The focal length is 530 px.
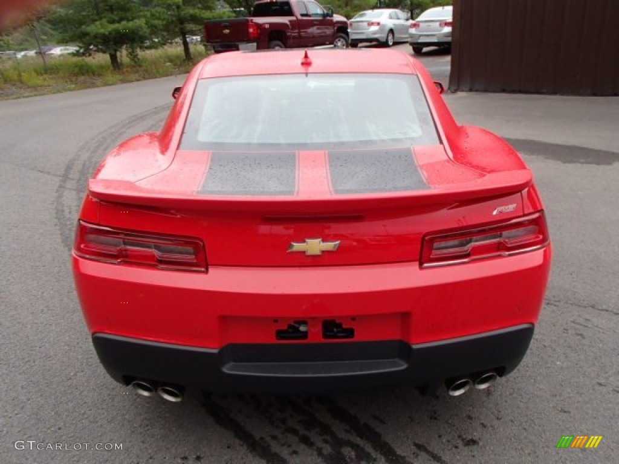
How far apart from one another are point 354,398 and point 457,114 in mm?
8140

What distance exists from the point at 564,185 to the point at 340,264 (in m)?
4.58

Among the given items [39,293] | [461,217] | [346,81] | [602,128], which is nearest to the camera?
[461,217]

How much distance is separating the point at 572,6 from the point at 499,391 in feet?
33.0

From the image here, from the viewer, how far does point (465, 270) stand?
77.9 inches

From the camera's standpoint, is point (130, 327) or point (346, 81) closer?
point (130, 327)

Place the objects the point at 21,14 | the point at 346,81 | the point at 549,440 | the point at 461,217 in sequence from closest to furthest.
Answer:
the point at 21,14 → the point at 461,217 → the point at 549,440 → the point at 346,81

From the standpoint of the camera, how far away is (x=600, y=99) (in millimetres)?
10359

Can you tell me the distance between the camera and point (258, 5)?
18.1 meters

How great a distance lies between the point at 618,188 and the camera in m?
5.54

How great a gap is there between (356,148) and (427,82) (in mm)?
830

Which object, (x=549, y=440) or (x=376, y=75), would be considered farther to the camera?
(x=376, y=75)

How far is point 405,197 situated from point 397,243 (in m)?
0.17

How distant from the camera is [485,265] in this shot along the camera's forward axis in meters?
2.00

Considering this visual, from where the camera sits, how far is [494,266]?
201 centimetres

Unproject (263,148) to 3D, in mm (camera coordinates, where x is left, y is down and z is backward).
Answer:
(212, -386, -2482)

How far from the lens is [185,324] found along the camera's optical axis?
6.49 ft

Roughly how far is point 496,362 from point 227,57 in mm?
2361

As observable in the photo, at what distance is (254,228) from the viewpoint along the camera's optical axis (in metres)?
1.93

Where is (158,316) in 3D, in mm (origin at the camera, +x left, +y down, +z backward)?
(564, 317, -1991)

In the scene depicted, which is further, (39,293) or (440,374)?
(39,293)

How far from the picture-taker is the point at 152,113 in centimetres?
1088

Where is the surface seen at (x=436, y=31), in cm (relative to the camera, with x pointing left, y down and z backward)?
(-435, -687, -1827)
